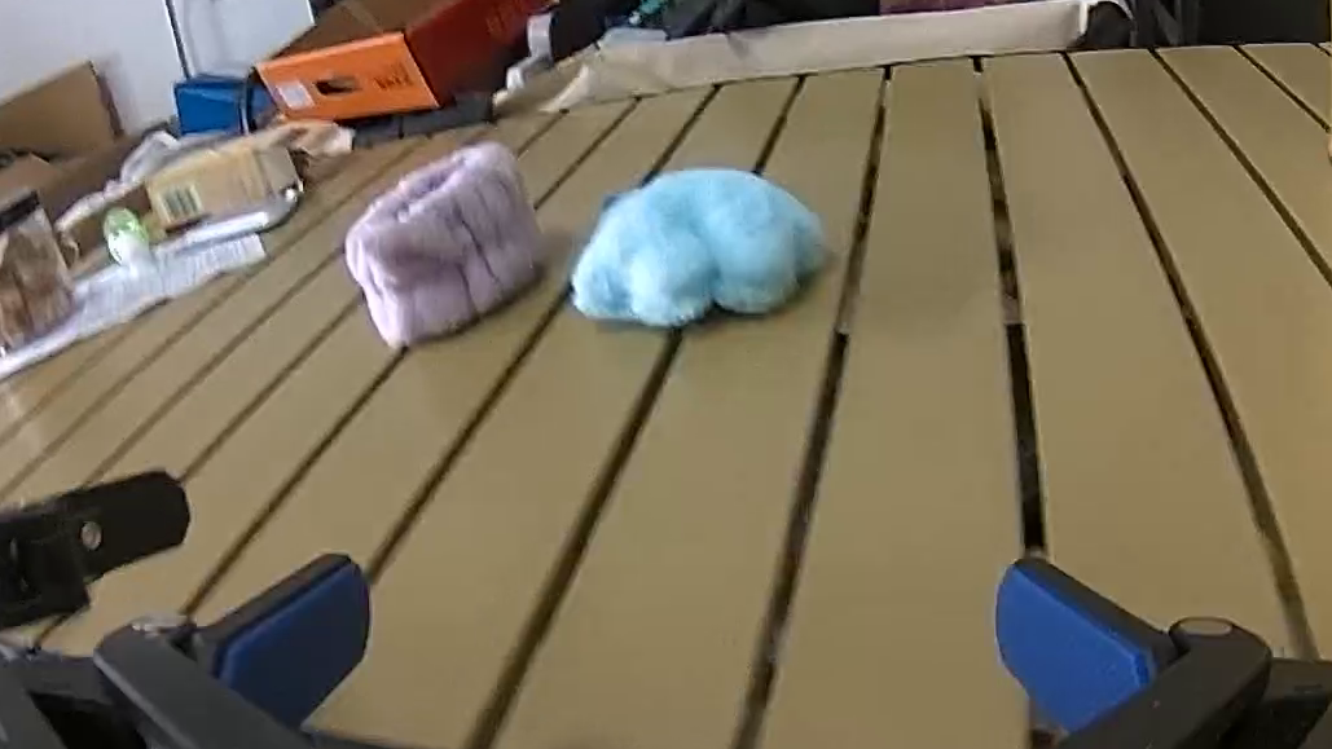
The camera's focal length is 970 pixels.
When the purple cloth located at (449, 242) is moved to the blue toy located at (686, 242), does it go right or left in the photo? right
Is the purple cloth located at (449, 242) too wide to fit in a gripper that opens to 2.1 in? Yes
